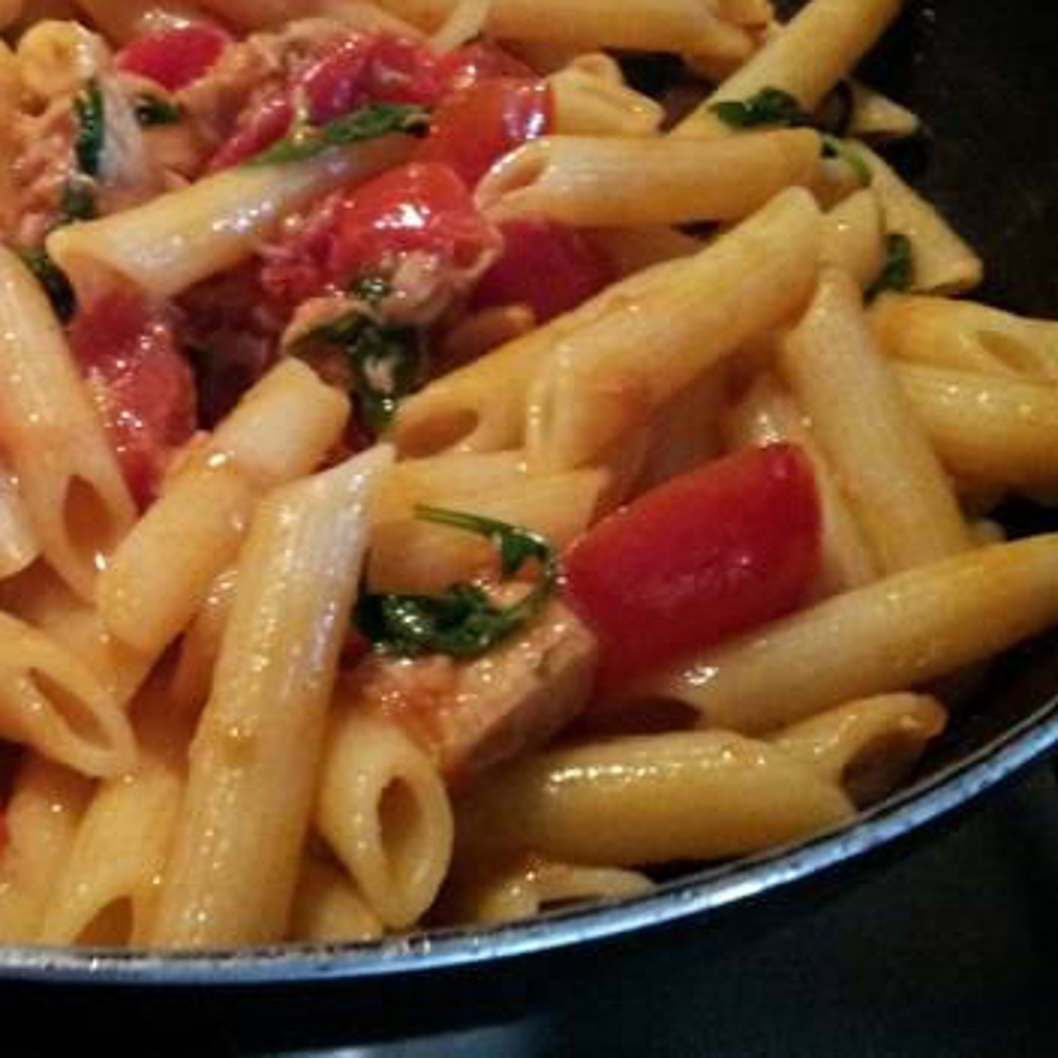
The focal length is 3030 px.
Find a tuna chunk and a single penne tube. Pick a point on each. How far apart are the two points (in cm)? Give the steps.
Tuna chunk: pixel (488, 695), depth ≈ 29.3 cm
Single penne tube: pixel (269, 713), depth ≈ 29.0 cm
Offset in the image plane ≈ 2.1 cm
Depth offset = 29.3 − 29.0 = 0.3 cm
Distance = √(offset in the image plane² + depth offset²) = √(2.1² + 0.3²) = 2.1 cm
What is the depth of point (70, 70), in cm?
35.5
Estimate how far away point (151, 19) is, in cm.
37.1
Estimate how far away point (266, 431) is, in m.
0.317
